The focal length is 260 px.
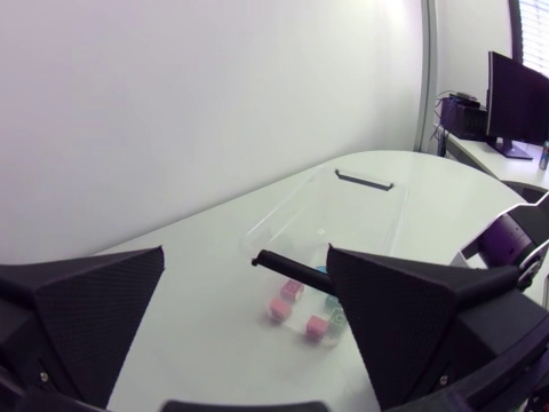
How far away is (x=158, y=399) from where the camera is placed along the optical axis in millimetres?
279

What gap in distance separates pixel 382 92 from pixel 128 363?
4.285 feet

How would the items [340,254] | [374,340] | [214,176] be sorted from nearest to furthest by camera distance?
[374,340] → [340,254] → [214,176]

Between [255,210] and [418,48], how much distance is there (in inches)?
53.61

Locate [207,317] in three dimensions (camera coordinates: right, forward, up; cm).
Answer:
(-11.4, 42.2, -20.1)

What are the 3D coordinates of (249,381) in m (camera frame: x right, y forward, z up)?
(-0.028, 0.323, -0.264)

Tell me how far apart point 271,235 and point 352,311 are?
0.301 m

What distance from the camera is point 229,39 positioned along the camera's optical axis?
21.33 inches

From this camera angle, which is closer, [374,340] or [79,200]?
[374,340]

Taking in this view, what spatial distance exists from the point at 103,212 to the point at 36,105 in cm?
30.6

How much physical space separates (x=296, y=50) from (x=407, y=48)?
0.852m

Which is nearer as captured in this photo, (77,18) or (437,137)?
(77,18)

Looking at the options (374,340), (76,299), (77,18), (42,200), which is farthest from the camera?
(42,200)

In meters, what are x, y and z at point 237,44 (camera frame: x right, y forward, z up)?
(-0.085, 0.561, 0.410)

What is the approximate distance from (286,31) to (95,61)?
1.724 feet

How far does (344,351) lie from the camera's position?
0.360 m

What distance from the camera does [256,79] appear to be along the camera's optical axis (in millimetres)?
646

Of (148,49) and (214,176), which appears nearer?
(148,49)

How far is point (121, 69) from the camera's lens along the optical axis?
41.9 cm

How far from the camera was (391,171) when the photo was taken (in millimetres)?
880

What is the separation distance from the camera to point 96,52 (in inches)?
14.29

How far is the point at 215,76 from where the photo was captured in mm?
570

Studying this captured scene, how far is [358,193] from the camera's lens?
1.651ft
